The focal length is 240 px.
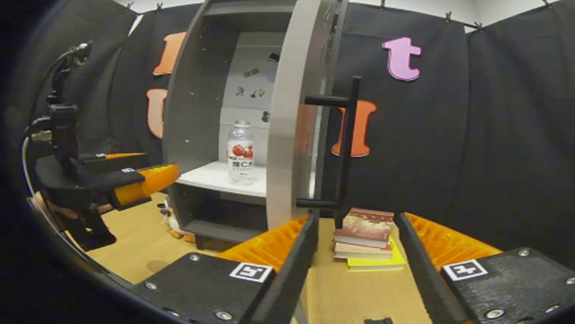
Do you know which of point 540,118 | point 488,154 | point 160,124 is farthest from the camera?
point 160,124

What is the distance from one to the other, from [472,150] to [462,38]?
734 millimetres

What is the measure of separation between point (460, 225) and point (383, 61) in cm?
101.1

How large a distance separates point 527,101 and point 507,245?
2.260ft

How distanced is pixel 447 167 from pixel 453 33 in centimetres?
86.1

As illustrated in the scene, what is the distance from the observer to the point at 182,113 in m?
0.615

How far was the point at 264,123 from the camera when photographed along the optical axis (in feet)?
2.786

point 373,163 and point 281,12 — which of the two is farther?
point 373,163

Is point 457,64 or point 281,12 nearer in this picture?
point 281,12

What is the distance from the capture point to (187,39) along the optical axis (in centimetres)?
52.6

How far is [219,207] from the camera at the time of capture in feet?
2.937

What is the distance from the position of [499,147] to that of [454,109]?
0.325 m

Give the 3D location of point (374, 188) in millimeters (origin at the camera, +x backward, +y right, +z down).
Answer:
(-1016, 387, 146)

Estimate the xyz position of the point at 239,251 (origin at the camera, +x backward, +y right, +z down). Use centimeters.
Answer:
(-10.5, -2.5, 4.8)

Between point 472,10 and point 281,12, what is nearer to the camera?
point 281,12

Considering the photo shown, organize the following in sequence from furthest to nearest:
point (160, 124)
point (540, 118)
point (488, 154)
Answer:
point (160, 124) → point (488, 154) → point (540, 118)

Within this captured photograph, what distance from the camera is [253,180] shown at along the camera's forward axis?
2.269 feet

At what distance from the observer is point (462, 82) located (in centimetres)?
88.3

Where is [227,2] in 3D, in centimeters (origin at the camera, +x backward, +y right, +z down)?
(-57.8, -23.6, -54.3)

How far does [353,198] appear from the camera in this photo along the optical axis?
3.394 feet

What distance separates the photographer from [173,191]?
2.042ft

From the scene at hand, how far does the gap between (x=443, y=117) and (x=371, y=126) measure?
1.230 ft

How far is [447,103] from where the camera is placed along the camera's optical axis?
3.011ft
